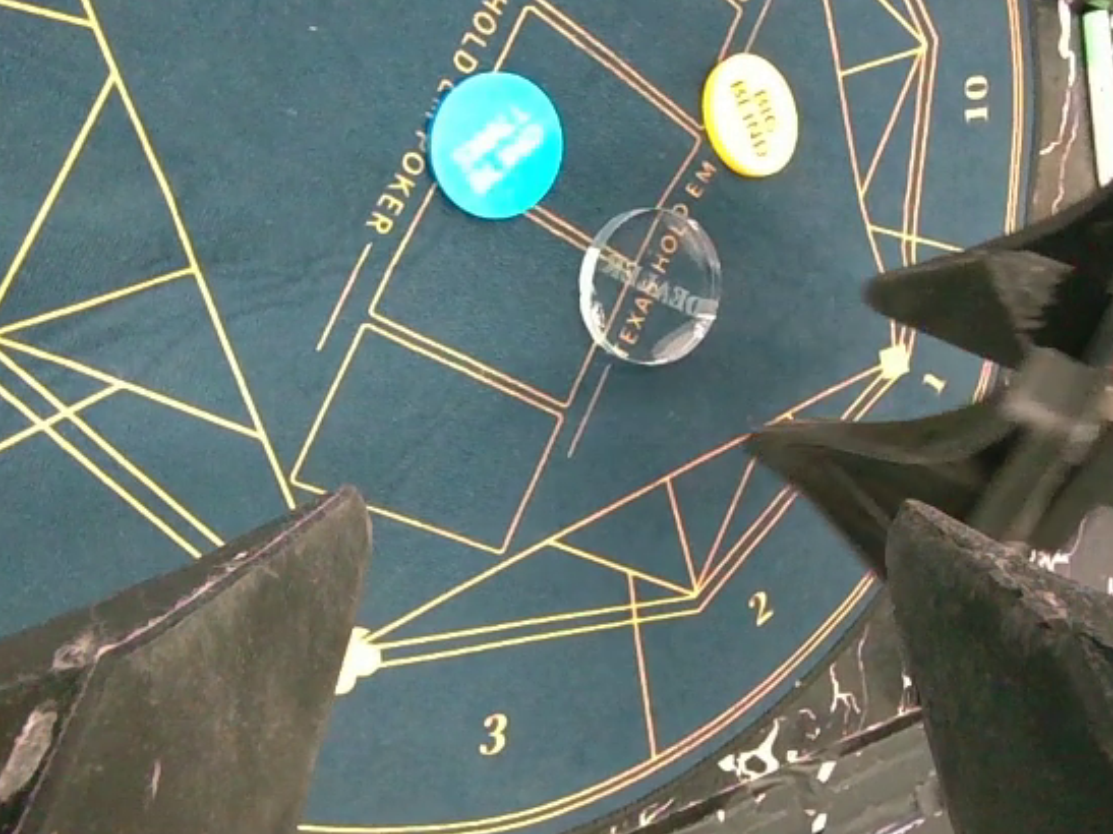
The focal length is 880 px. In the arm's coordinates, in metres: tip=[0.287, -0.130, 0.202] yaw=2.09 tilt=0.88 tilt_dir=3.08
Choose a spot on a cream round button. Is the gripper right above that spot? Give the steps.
Cream round button: at (747, 94)
Where the gripper would land: (329, 365)
Offset right in the image ≈ 0.174 m
Offset up in the image ≈ 0.101 m
Image right, in the arm's axes = (cos(yaw), sin(yaw)) = (cos(2.09), sin(2.09)) = (-0.496, 0.868)
Image up, in the arm's axes = (-sin(yaw), cos(yaw)) = (-0.868, -0.496)
Move = offset right × image right + offset up × image up = 0.174 × (-0.496, 0.868) + 0.101 × (-0.868, -0.496) = (-0.174, 0.101) m
New position = tip + move = (0.287, -0.130) + (-0.174, 0.101) = (0.113, -0.029) m
Length of the move = √((-0.174)² + 0.101²) = 0.201 m
Lined up (within 0.02 m)? 0.201 ≥ 0.02, so no
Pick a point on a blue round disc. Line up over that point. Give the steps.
Blue round disc: at (495, 135)
Where the gripper would land: (329, 365)
Offset right in the image ≈ 0.059 m
Offset up in the image ≈ 0.078 m
Image right, in the arm's axes = (cos(yaw), sin(yaw)) = (cos(2.09), sin(2.09)) = (-0.496, 0.868)
Image up, in the arm's axes = (-sin(yaw), cos(yaw)) = (-0.868, -0.496)
Move = offset right × image right + offset up × image up = 0.059 × (-0.496, 0.868) + 0.078 × (-0.868, -0.496) = (-0.097, 0.013) m
New position = tip + move = (0.287, -0.130) + (-0.097, 0.013) = (0.190, -0.117) m
Length of the move = √((-0.097)² + 0.013²) = 0.098 m
Lined up already (within 0.02 m)? 0.098 ≥ 0.02, so no
